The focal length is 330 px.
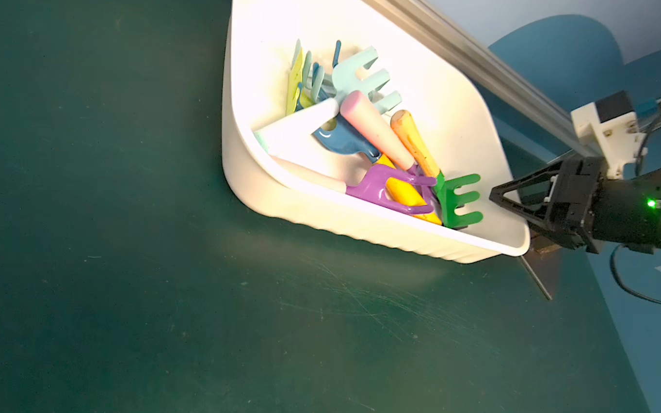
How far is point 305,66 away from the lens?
0.328m

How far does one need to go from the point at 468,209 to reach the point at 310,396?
0.289 metres

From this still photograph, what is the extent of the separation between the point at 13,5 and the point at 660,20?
0.735 m

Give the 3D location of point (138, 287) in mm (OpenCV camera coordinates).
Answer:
(-117, 46, 188)

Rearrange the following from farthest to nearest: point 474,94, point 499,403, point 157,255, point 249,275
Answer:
1. point 474,94
2. point 499,403
3. point 249,275
4. point 157,255

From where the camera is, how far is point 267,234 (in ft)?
0.829

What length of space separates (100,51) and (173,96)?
0.179 ft

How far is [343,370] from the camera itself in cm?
24.5

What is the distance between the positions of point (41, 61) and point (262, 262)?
0.191 meters

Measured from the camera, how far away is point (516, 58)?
0.530 metres

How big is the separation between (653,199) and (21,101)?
0.469 metres

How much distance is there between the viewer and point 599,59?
545 millimetres

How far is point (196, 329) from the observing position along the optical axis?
0.197 m

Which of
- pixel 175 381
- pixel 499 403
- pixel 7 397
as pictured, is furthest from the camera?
pixel 499 403

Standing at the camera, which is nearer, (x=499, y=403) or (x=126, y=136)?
(x=126, y=136)

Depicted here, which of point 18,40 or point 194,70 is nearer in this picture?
point 18,40

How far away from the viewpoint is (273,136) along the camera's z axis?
0.885 ft

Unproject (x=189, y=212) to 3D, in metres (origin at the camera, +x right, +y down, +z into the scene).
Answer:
(-0.100, 0.005, 0.224)

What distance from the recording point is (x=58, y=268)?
16.9 centimetres

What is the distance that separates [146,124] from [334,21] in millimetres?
232

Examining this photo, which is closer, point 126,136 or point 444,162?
point 126,136

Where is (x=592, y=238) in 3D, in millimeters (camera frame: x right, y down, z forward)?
(243, 29, 319)

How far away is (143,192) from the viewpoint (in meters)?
0.211
